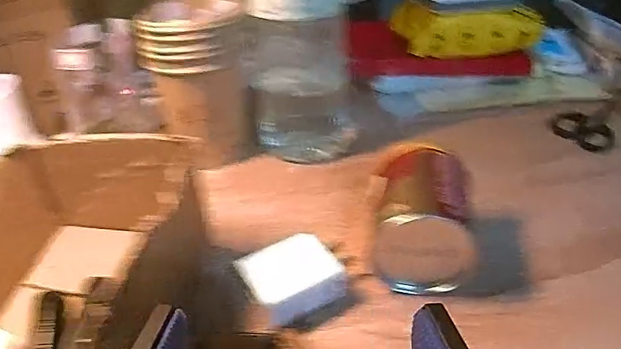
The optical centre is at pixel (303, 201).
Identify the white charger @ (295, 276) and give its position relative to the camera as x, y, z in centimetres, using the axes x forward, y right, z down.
(22.3, -0.2, 4.3)

